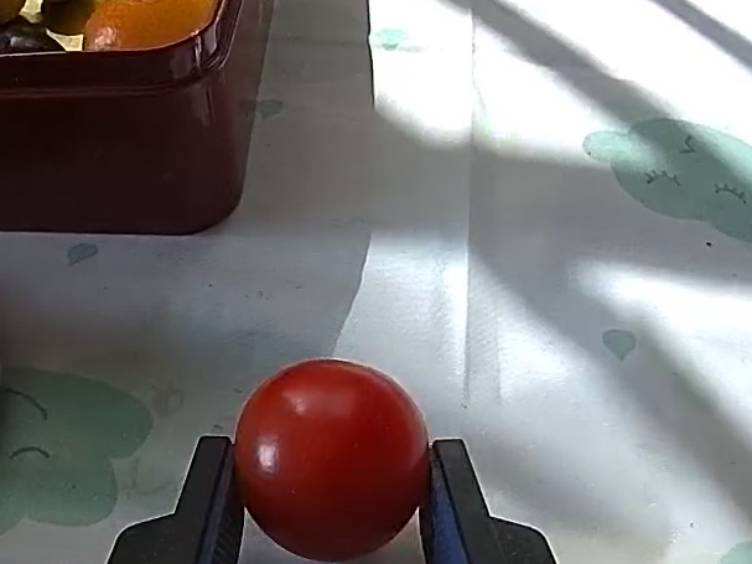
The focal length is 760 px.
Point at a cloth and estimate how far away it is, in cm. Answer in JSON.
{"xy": [715, 182], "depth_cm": 19.2}
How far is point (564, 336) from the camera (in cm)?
16.0
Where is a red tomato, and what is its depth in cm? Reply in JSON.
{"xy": [330, 440], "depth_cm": 10.3}
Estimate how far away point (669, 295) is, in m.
0.17
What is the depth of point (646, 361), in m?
0.16
